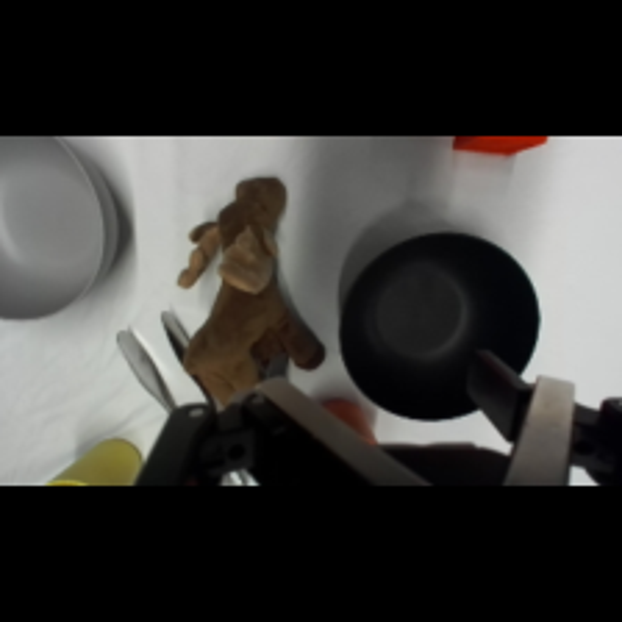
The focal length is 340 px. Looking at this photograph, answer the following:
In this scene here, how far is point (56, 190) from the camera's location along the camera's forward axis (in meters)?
0.325

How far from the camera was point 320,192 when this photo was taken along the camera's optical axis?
323 millimetres

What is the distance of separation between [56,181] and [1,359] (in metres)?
0.206

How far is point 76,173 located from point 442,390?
1.369 ft

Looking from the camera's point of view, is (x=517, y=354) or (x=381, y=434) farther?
(x=381, y=434)

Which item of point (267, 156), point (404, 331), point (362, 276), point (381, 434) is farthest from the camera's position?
point (381, 434)

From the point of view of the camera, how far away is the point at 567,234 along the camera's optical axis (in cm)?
33.0

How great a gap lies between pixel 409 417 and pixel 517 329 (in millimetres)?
129

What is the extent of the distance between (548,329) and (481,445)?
149 mm

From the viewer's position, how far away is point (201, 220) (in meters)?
0.330

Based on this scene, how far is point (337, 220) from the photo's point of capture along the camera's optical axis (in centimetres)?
32.9

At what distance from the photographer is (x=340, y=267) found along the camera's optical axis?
0.340 m

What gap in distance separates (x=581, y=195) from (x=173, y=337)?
0.423 metres

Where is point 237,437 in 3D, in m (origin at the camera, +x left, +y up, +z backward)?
(0.022, -0.036, -0.100)

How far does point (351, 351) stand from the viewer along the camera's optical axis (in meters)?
0.319

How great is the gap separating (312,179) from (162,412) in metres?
0.300

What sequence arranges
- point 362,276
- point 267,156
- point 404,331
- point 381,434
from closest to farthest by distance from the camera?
point 362,276 < point 267,156 < point 404,331 < point 381,434

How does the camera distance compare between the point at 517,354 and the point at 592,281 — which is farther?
the point at 592,281

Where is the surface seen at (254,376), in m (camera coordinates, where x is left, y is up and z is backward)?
(0.054, -0.056, -0.310)

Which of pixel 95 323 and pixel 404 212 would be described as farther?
pixel 95 323

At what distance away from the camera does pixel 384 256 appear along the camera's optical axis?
0.290m

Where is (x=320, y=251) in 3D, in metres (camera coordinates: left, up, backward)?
(-0.009, 0.064, -0.336)

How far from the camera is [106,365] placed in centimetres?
36.8
